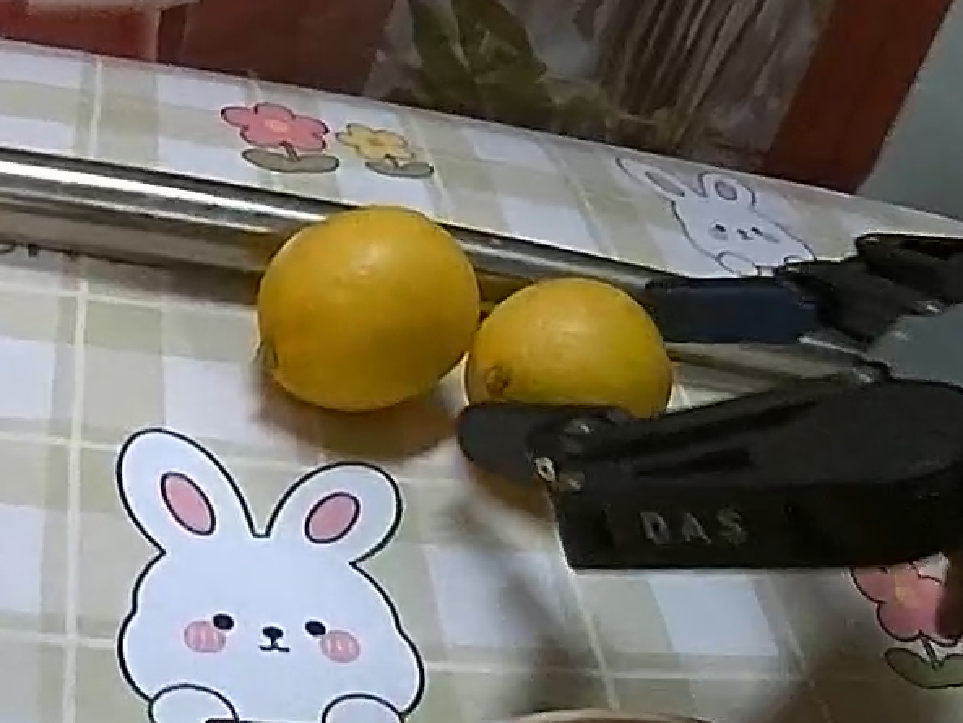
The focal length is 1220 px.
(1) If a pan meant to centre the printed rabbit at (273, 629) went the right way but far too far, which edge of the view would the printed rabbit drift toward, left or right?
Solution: right
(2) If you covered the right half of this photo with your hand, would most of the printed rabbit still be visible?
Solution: yes
